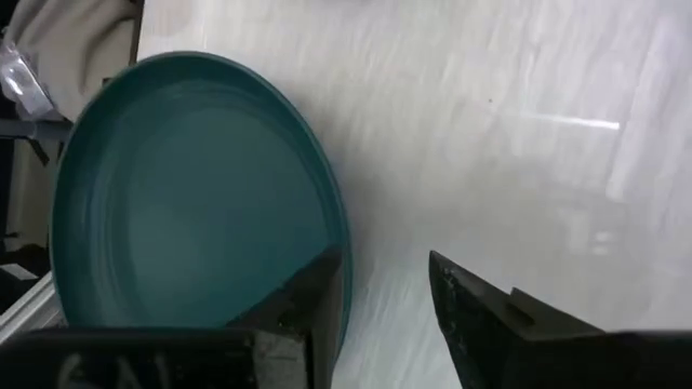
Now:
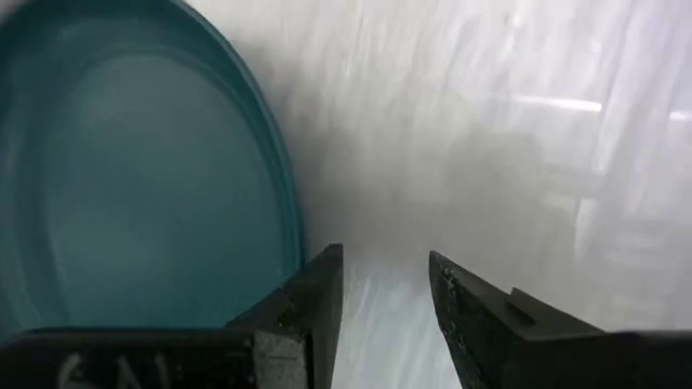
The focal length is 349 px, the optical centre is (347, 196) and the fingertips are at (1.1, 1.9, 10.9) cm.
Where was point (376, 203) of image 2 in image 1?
[399, 214]
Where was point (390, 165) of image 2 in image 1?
[411, 181]
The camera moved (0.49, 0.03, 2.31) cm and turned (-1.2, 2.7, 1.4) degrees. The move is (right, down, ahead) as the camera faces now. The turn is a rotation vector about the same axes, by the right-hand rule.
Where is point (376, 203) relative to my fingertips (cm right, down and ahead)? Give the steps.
Same point in image 1: (399, 214)
Lens distortion: small
Corrected for the turn = (399, 214) rotated by (1.2, -2.7, -1.4) degrees = (383, 206)
Parallax in x = 383 - 376 = 7 px, too small to triangulate
Depth ~ 12.2 cm
Right of the camera = (x - centre x) * depth / focal length = (376 - 347) * 12.2 / 349 = 1.0 cm
Down from the camera = (y - centre y) * depth / focal length = (203 - 196) * 12.2 / 349 = 0.2 cm
Offset = (right, down, depth) - fingertips = (1.0, 0.2, 12.2) - (1.1, 1.9, 10.9) = (-0.1, -1.7, 1.3) cm
Between the fingers? no
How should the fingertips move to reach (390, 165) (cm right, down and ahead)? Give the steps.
Same point in image 1: (411, 181)
Lens distortion: small
Corrected for the turn = (411, 181) rotated by (1.2, -2.7, -1.4) degrees = (394, 172)
Parallax in y = 172 - 165 = 7 px, too small to triangulate
Depth ~ 11.9 cm
Right of the camera = (x - centre x) * depth / focal length = (390 - 347) * 11.9 / 349 = 1.5 cm
Down from the camera = (y - centre y) * depth / focal length = (165 - 196) * 11.9 / 349 = -1.1 cm
Offset = (right, down, depth) - fingertips = (1.5, -1.1, 11.9) - (1.1, 1.9, 10.9) = (0.4, -3.0, 1.0) cm
Between the fingers? no
